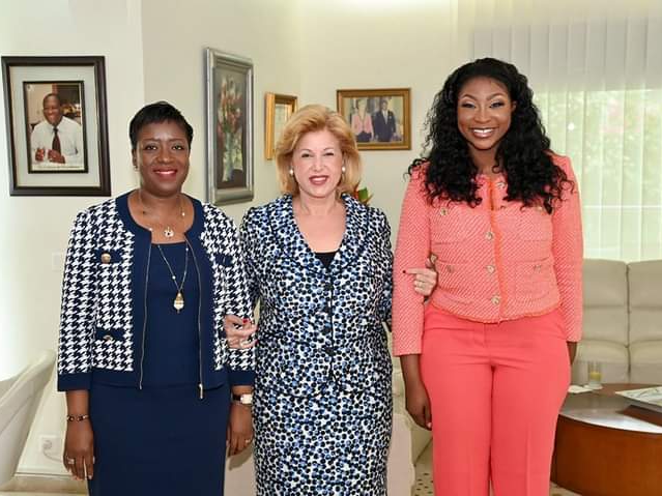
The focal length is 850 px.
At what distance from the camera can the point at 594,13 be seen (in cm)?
574

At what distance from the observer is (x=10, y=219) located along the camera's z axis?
4003mm

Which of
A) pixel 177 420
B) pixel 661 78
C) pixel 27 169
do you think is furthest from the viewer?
pixel 661 78

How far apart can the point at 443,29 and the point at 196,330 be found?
14.4ft

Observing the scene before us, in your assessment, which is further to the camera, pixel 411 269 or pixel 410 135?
pixel 410 135

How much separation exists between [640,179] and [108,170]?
3646 millimetres

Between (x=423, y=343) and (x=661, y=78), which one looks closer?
(x=423, y=343)

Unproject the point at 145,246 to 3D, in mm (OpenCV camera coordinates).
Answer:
(-476, -3, 2193)

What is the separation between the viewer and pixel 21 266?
158 inches

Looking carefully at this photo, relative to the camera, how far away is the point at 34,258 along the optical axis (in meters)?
4.00

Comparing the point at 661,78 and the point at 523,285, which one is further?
the point at 661,78

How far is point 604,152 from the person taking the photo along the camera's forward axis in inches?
229

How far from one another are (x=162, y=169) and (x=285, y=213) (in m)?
0.40

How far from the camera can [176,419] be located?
86.9 inches

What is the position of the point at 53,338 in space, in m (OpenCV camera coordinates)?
(-1.32, 0.43, 4.06)

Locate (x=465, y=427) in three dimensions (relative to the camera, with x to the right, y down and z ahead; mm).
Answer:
(352, 468, 2229)

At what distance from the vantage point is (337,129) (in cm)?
246

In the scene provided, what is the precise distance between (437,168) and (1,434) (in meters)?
1.57

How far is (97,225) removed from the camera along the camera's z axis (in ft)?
7.21

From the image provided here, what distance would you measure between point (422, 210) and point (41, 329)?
2.41m

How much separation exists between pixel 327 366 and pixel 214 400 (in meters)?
0.33

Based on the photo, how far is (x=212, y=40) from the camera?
15.0 feet

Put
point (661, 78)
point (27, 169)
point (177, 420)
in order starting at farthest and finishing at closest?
point (661, 78), point (27, 169), point (177, 420)
